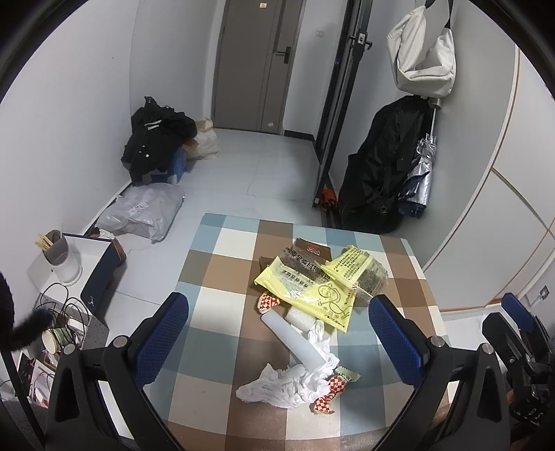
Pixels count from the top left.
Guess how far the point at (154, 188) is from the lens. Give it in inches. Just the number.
36.6

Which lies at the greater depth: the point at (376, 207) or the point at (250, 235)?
point at (376, 207)

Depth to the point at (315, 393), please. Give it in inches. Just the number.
7.1

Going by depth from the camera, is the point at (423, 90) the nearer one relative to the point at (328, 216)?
Yes

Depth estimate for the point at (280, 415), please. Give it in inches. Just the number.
6.7

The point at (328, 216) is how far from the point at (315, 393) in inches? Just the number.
40.1

